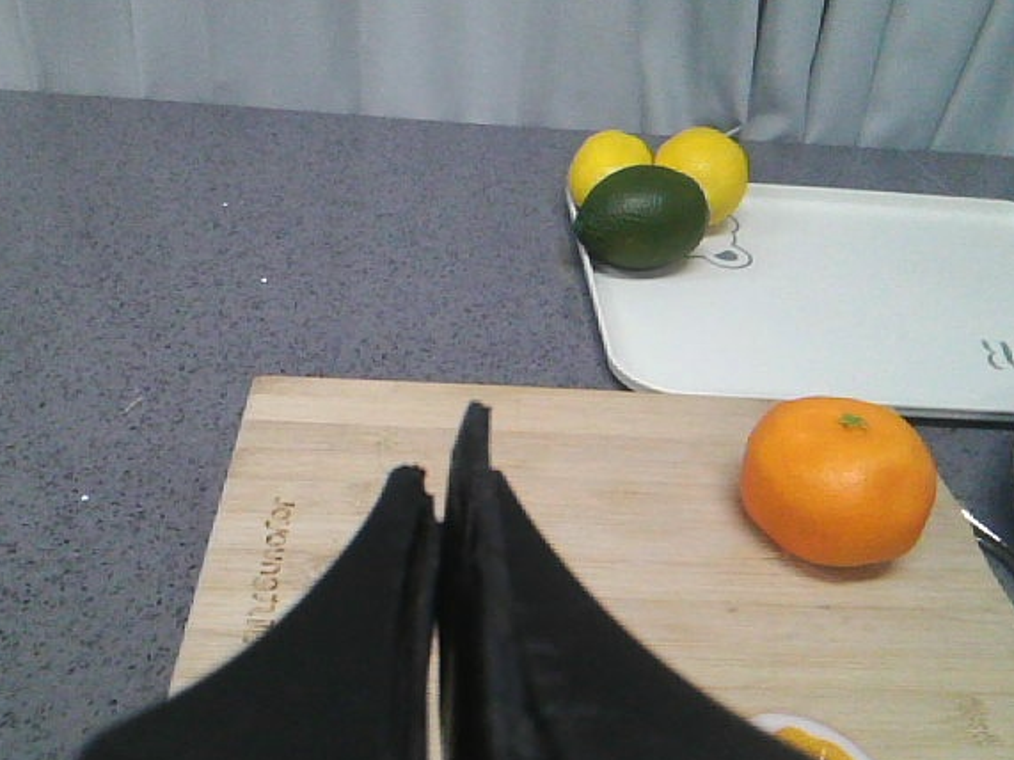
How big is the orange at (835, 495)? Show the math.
Physical size ≈ 6.8 cm
Endpoints: (824, 563), (852, 400)
Apparent size = √((852 - 824)² + (563 - 400)²) = 165 px
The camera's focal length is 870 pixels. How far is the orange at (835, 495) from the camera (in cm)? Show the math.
Distance from the camera = focal length · physical size / apparent size = 870 · 6.8 / 165 = 35.9 cm
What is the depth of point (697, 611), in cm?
33.9
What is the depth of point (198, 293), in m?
0.517
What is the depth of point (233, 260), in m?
0.551
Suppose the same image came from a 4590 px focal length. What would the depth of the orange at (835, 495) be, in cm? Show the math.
Distance from the camera = focal length · physical size / apparent size = 4590 · 6.8 / 165 = 189.2 cm
